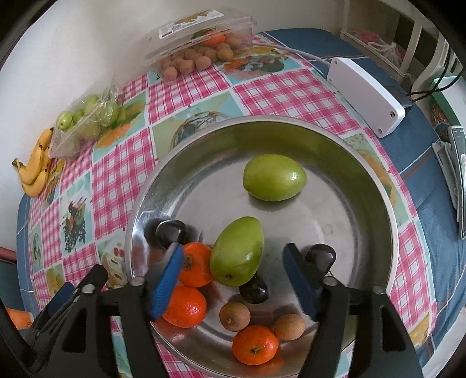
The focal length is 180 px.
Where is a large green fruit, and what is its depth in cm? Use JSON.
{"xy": [236, 252], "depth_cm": 11.4}
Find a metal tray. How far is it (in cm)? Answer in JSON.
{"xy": [342, 209], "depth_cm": 14.2}
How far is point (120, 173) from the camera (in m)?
0.20
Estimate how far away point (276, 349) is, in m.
0.10
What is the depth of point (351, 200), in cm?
13.7
